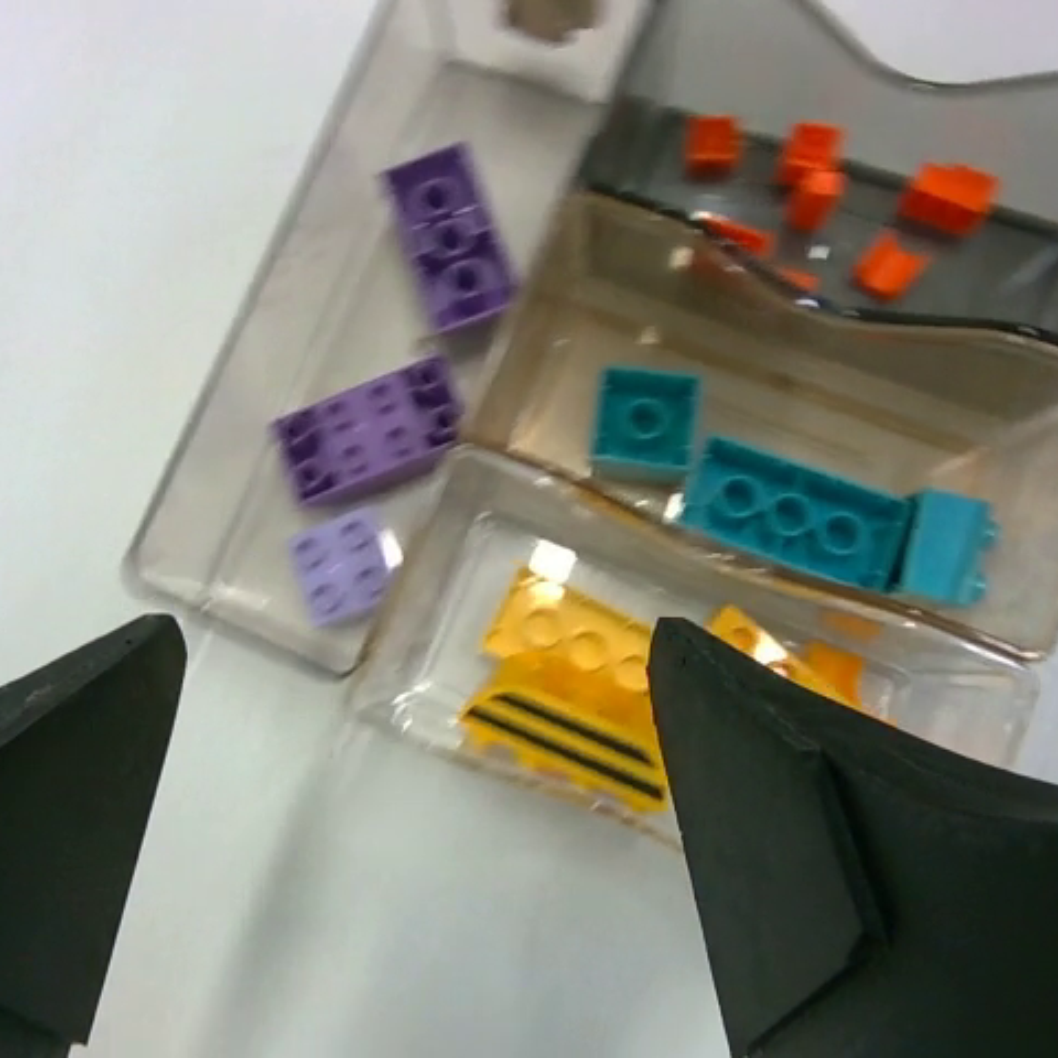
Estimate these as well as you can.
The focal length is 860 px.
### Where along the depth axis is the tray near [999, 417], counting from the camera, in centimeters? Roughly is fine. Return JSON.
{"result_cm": 26}

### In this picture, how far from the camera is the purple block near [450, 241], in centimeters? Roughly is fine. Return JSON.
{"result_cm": 29}

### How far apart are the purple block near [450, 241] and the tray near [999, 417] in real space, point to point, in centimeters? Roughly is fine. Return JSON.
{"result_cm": 18}

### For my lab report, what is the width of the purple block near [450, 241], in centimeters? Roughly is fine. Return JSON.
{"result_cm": 3}

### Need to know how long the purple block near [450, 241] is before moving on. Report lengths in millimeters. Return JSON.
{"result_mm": 61}

